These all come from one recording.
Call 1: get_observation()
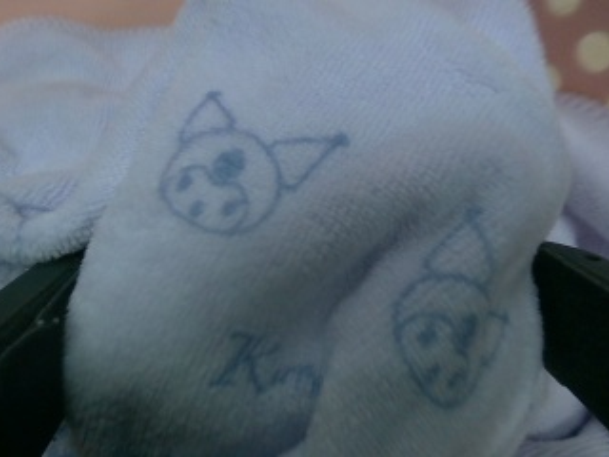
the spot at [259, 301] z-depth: 2.6 inches
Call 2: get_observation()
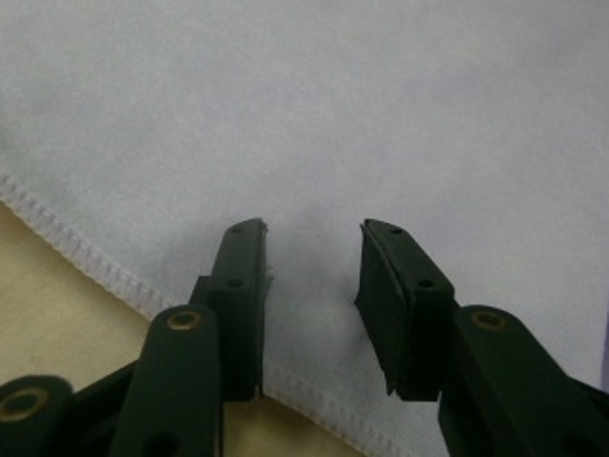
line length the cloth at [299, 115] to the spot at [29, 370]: 4.8 inches
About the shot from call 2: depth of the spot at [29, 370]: 3.9 inches
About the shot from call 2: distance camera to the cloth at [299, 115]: 6.3 inches
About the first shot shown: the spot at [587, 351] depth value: 3.1 inches
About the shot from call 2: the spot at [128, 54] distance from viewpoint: 5.4 inches
